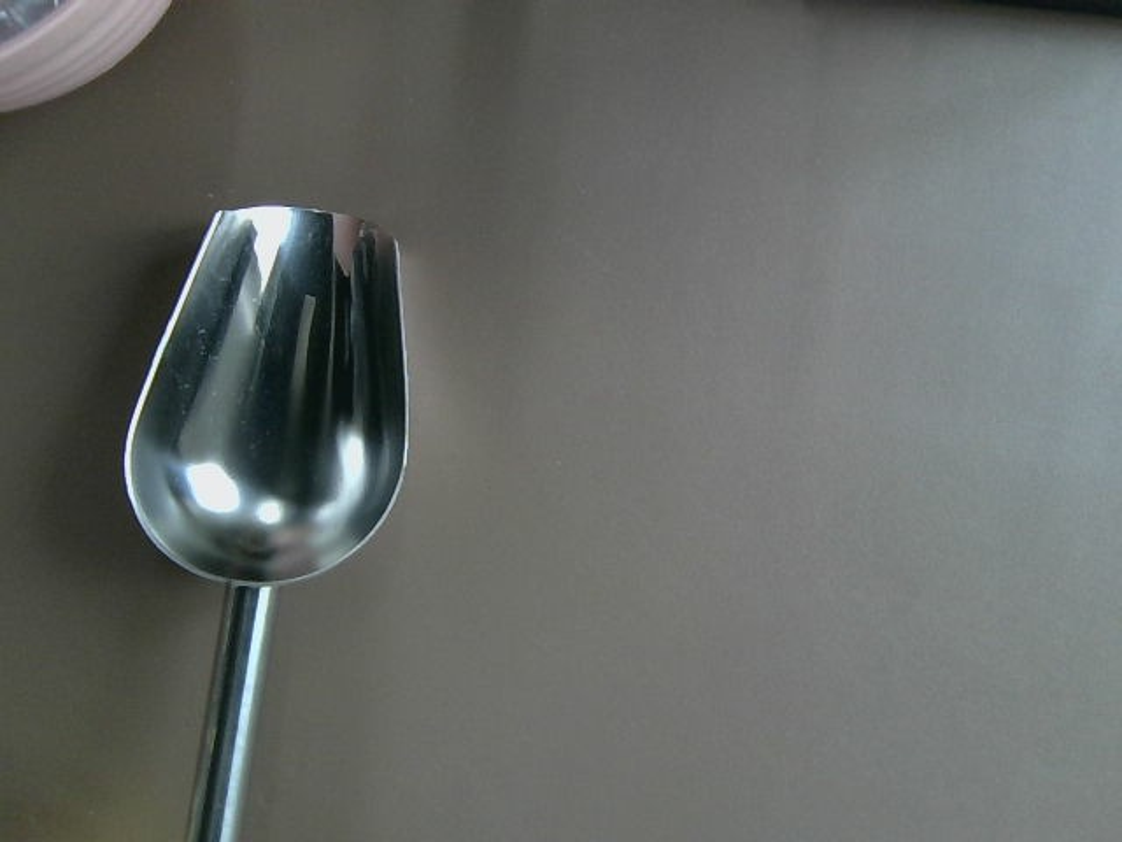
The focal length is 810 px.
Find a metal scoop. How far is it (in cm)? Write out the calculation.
Position in the image: (267, 446)
Endpoints: (127, 474), (345, 556)
Span in the image = sqrt((345 - 127)^2 + (556 - 474)^2) = 233 px
True span ≈ 8.0 cm
Distance = focal length * true span / span in the image = 810 * 8.0 / 233 = 27.8 cm
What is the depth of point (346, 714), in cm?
33.3
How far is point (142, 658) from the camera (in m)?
0.325
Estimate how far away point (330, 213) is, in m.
0.321
